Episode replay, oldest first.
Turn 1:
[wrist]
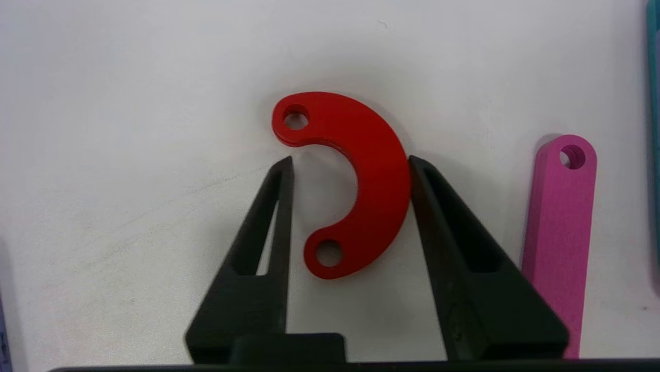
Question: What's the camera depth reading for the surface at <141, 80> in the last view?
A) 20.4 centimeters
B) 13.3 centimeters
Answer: B

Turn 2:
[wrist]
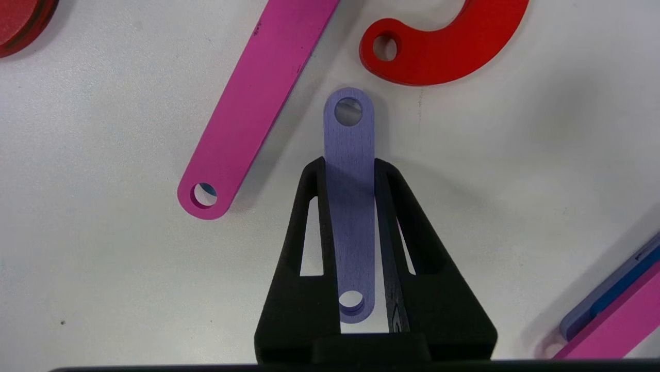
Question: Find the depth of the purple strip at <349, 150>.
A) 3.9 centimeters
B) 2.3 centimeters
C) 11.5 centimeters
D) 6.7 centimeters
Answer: C

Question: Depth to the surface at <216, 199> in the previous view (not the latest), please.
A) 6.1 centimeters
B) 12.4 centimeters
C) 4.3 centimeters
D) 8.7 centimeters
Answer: B

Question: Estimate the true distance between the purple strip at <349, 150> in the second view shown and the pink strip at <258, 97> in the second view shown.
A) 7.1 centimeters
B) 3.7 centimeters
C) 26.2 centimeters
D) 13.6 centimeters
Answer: B

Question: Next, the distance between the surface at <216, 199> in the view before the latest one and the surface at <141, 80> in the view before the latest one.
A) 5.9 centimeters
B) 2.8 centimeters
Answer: A

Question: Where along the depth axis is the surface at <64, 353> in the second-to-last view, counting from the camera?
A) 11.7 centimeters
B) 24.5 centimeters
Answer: A

